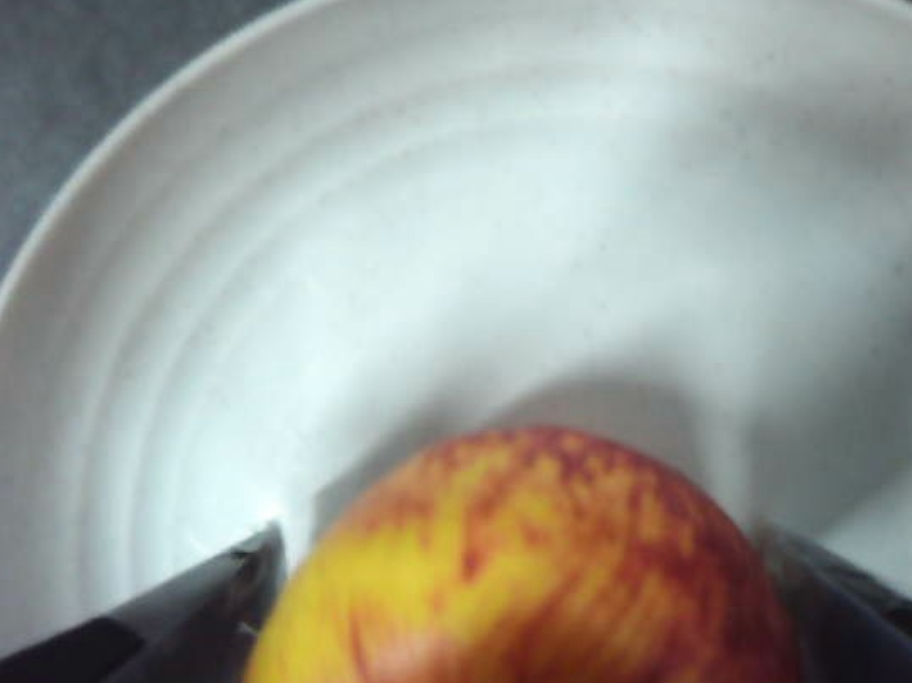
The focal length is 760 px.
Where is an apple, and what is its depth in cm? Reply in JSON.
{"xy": [536, 599], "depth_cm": 7.6}
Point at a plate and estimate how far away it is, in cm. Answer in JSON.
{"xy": [739, 238], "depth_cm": 12.5}
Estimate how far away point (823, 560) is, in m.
0.120
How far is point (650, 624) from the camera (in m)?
0.076
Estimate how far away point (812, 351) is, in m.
0.127
